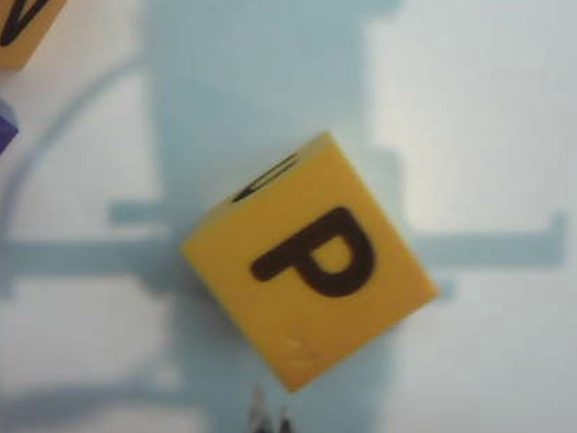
Operator: Is the spot at <169, 350> out past 11 cm from the camera? True or false?
Robot: True
Operator: Is the spot at <165, 221> less than 13 cm from the camera? True or false?
Robot: False
Operator: Please tell me the depth of the spot at <427, 362> as seen from the camera. Round it. Use a full sentence.
Robot: In camera coordinates, the spot at <427, 362> has a depth of 23 cm.
Operator: How long would a straight line from the spot at <165, 221> to the spot at <316, 118> be? Round it. Use a full sentence.
Robot: From the spot at <165, 221> to the spot at <316, 118> it is 6 cm.
Operator: The spot at <576, 154> is how far from the camera? Round it. Use a full sentence.
Robot: From the viewpoint of this photo, the spot at <576, 154> is 21 cm away.
Operator: Which is further off, the spot at <282, 174> or the spot at <13, 60>? Use a full sentence.
Robot: Comparing the spot at <282, 174> with the spot at <13, 60>, the object at greater depth is the spot at <13, 60>.
